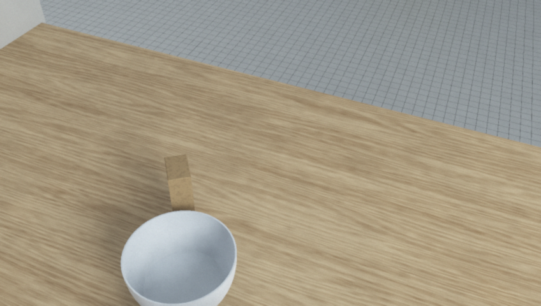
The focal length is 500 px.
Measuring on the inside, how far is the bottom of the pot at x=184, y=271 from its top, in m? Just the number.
0.062
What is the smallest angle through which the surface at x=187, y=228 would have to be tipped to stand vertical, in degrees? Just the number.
12
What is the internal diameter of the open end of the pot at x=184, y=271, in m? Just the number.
0.131
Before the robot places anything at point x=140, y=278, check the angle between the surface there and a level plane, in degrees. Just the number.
65
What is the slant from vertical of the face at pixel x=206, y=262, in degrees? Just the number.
90
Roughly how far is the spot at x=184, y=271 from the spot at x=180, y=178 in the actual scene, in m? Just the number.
0.123
